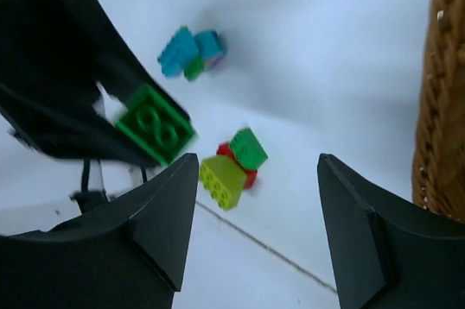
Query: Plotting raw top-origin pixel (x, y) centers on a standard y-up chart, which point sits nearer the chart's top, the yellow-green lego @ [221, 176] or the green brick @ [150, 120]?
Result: the yellow-green lego
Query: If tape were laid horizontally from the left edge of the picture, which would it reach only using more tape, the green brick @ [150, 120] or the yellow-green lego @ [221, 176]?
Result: the yellow-green lego
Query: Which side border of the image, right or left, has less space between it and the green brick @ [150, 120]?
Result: left
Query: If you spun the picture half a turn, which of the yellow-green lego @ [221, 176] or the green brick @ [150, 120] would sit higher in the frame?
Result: the yellow-green lego
